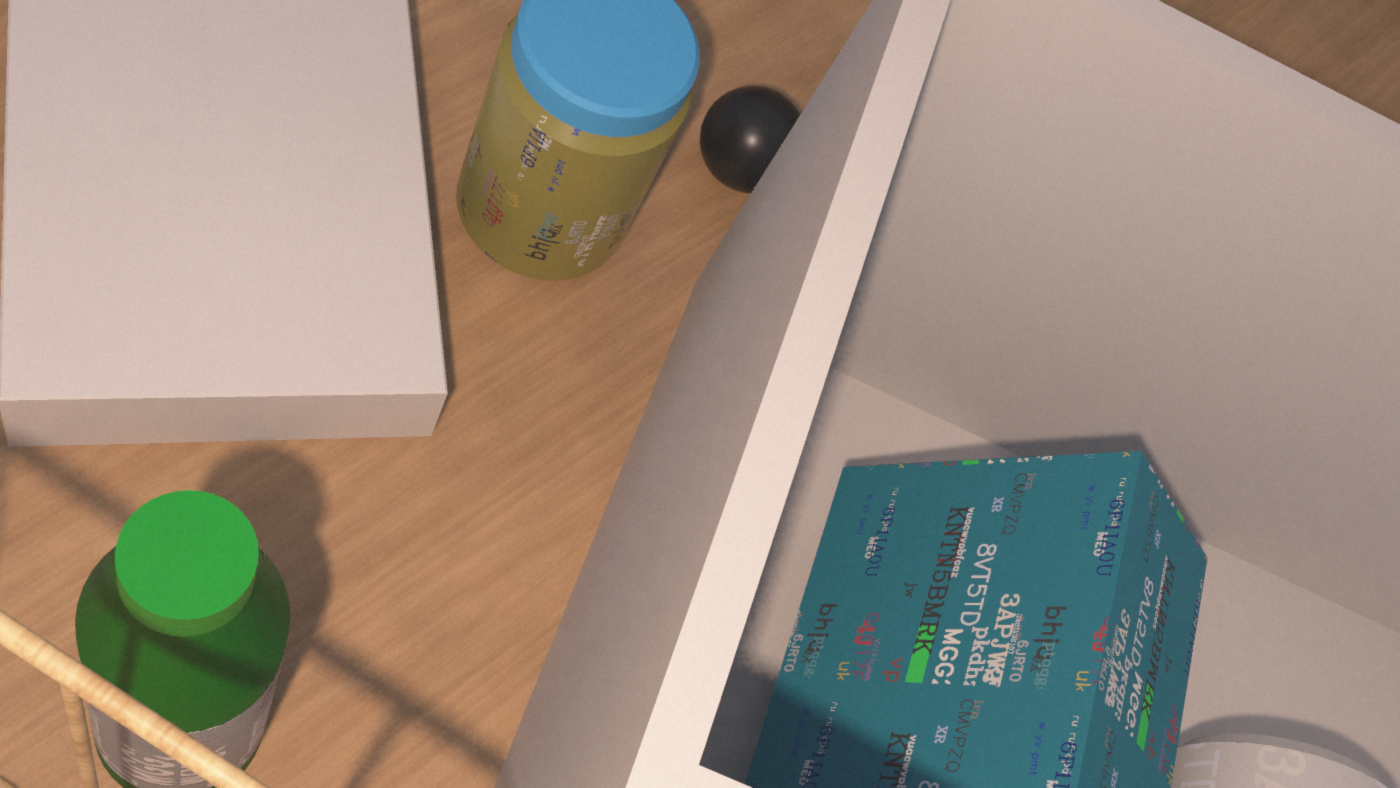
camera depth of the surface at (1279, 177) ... 43.9 centimeters
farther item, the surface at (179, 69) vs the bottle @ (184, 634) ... the surface at (179, 69)
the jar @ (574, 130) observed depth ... 49.1 centimeters
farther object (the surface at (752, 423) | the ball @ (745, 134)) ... the ball @ (745, 134)
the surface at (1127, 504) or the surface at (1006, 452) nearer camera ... the surface at (1127, 504)
